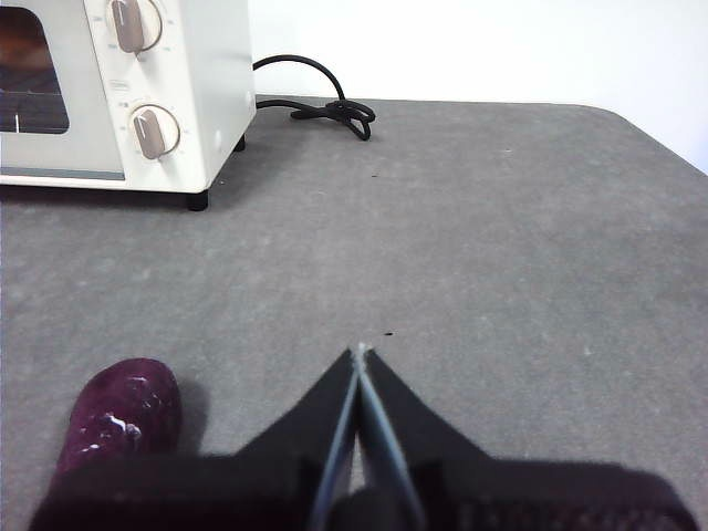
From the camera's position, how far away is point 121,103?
1.192ft

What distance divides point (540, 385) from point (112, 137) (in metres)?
0.35

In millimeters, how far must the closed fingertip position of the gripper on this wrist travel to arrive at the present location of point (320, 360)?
167

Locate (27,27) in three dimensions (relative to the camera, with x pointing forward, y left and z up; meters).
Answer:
(0.338, 0.229, 0.161)

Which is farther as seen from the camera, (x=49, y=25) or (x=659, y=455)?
(x=49, y=25)

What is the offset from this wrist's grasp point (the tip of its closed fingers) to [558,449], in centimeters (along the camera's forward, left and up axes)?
(11.8, -9.8, -6.7)

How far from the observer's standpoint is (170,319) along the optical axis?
1.049 feet

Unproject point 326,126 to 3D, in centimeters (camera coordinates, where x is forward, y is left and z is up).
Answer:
(64.2, 4.6, 17.7)

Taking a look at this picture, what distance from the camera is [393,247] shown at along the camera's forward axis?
0.40m

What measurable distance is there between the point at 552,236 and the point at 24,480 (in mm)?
395

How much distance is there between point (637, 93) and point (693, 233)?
0.38m

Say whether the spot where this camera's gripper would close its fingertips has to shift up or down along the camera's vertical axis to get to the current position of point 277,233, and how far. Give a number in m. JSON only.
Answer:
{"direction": "up", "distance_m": 0.051}

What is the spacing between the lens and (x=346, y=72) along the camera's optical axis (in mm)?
733

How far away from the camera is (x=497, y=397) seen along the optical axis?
278 millimetres

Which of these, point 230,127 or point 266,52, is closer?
point 230,127

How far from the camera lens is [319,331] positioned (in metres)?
0.32

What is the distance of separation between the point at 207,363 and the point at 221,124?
234 mm

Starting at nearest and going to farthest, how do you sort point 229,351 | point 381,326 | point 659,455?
point 659,455 → point 229,351 → point 381,326

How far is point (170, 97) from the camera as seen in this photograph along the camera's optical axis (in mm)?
362

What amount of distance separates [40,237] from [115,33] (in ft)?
0.55

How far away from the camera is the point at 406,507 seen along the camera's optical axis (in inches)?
2.98

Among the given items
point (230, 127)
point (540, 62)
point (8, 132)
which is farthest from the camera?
point (540, 62)

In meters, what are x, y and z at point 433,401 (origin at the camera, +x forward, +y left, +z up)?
(0.273, -0.038, -0.075)

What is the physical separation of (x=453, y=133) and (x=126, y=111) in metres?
0.40

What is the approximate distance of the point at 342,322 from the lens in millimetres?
324

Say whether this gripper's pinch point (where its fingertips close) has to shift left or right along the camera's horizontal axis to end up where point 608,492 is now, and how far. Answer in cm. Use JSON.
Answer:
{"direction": "right", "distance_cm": 2.7}

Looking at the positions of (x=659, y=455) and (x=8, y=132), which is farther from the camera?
(x=8, y=132)
